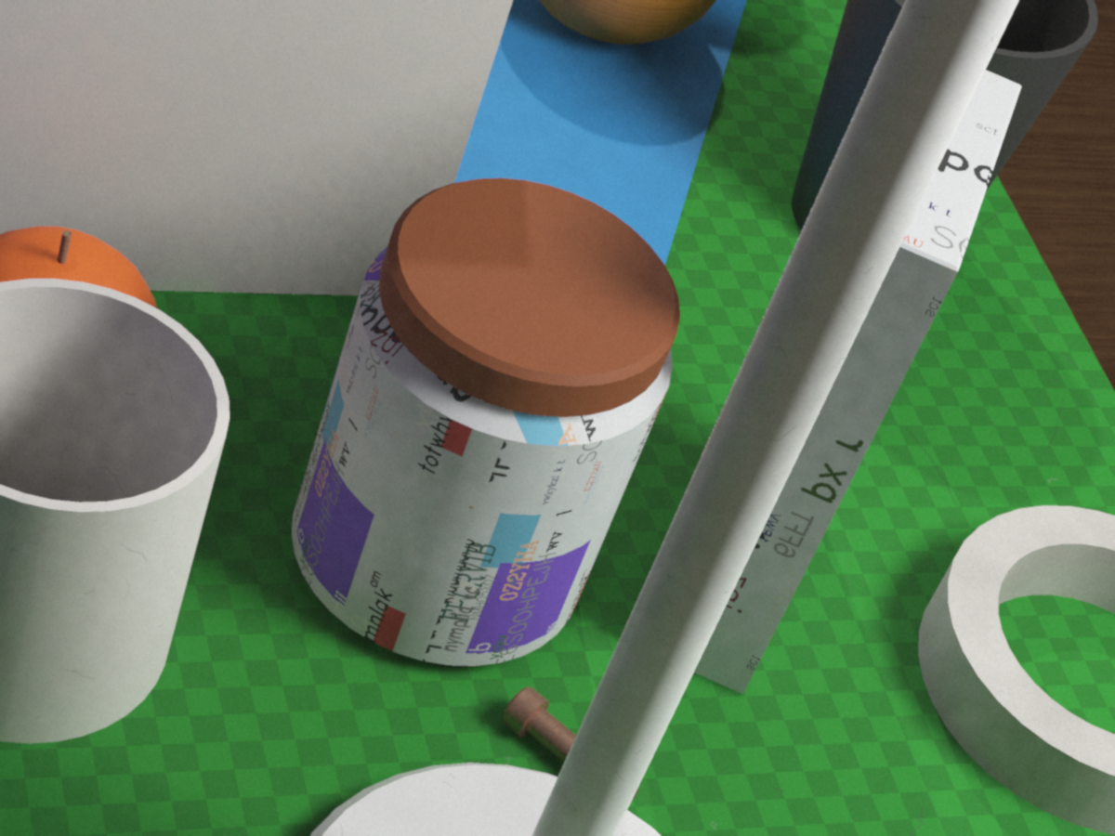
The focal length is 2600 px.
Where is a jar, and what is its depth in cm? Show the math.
Pixel: (484, 420)
Edges: (408, 656), (563, 190)
Size in pixels = sqrt((563 - 408)^2 + (656 - 190)^2) = 491 px
Physical size ≈ 13.4 cm
Depth = focal length * physical size / size in pixels = 2600 * 13.4 / 491 = 71.0 cm
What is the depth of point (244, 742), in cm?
68.4
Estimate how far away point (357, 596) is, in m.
0.706
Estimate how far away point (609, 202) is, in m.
0.889
